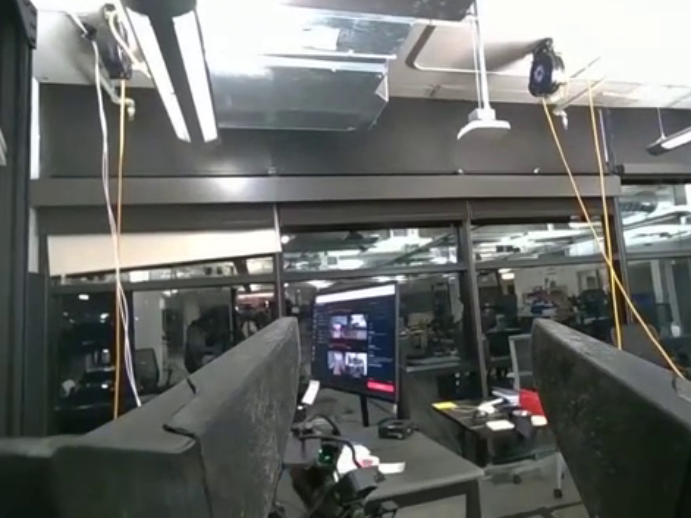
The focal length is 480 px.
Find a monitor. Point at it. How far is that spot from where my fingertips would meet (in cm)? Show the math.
Where the fingertips would meet: at (423, 334), depth: about 10.9 cm
Monitor: at (354, 313), depth: about 143.3 cm
Ahead = object depth - fingertip depth = 143.3 - 10.9 = 132.4 cm
Right of the fingertips: about -8.0 cm
Down from the fingertips: about 16.2 cm
Distance = sqrt(ahead^2 + right^2 + down^2) = sqrt(132.4^2 + (-8.0)^2 + 16.2^2) = 133.6 cm
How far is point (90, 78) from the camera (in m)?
3.239
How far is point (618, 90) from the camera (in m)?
4.051
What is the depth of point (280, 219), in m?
3.544
